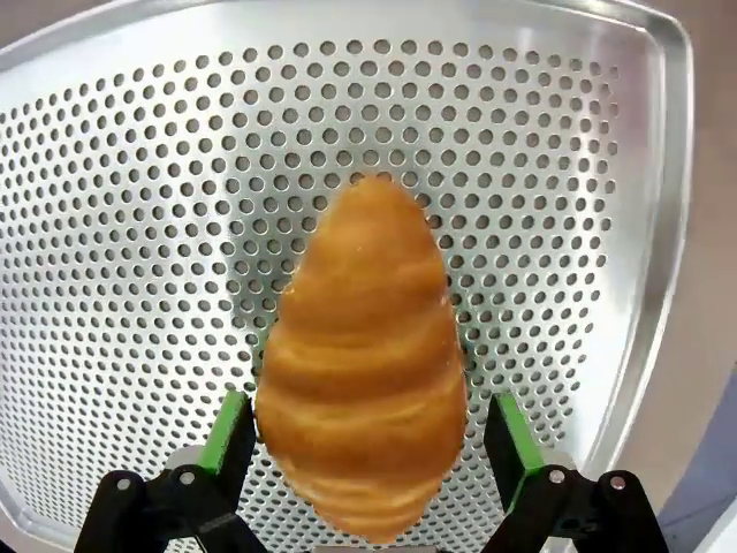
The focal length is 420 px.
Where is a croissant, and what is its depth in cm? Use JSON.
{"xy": [362, 394], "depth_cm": 10.9}
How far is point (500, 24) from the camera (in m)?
0.110
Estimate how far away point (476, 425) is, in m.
0.165
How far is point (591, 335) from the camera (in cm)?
15.1
